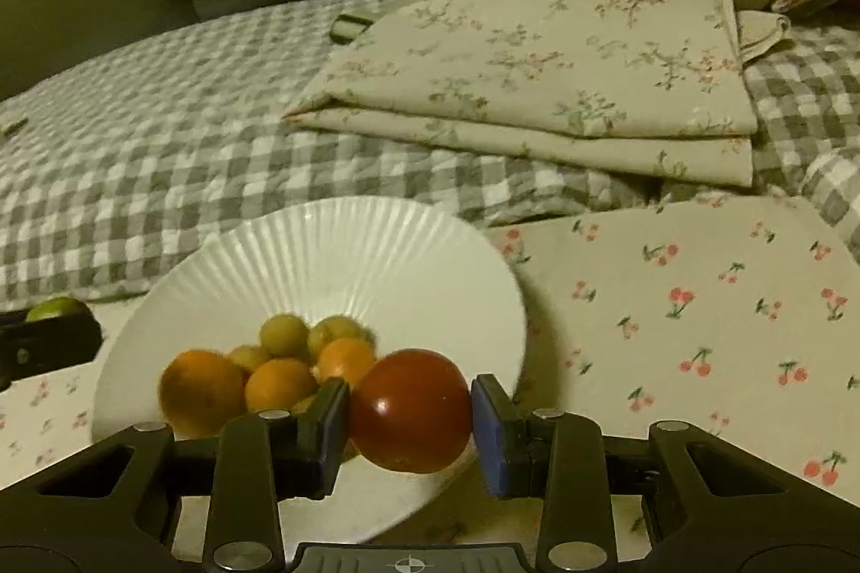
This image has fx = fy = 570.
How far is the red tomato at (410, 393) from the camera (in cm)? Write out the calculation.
True span ≈ 3.1 cm
Edges: (410, 349), (410, 471)
Span in pixels = 471 - 349 = 122 px
Depth = focal length · true span / span in pixels = 570 · 3.1 / 122 = 14.5 cm
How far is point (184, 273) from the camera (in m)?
0.313
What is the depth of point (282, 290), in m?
0.313
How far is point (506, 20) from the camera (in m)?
0.434
